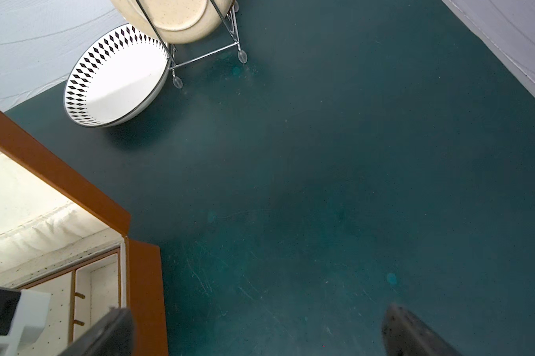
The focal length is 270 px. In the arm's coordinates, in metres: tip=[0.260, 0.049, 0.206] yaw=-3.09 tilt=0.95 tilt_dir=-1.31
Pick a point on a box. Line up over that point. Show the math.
Box: pixel (149, 312)
Spot straight below the gripper: (312, 319)
Offset right in the image ≈ -0.170 m
Offset up in the image ≈ 0.005 m
Image right, in the arm's axes = (cos(yaw), sin(yaw)) = (cos(-3.09), sin(-3.09)) = (-0.999, -0.052)
Image up, in the arm's axes = (-sin(yaw), cos(yaw)) = (0.052, -0.999)
Move = offset right × image right + offset up × image up = -0.170 × (-0.999, -0.052) + 0.005 × (0.052, -0.999) = (0.170, 0.004) m
Target = tip + move = (0.260, 0.049) + (0.170, 0.004) = (0.430, 0.053) m
Length of the move = √(0.170² + 0.004²) = 0.170 m
Lined up to begin with (within 0.02 m)? 0.170 ≥ 0.02, so no
